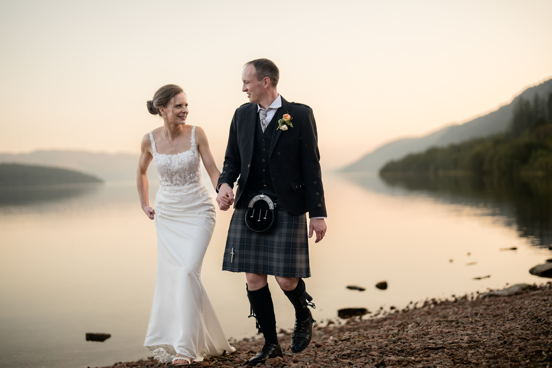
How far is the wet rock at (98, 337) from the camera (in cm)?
564.1
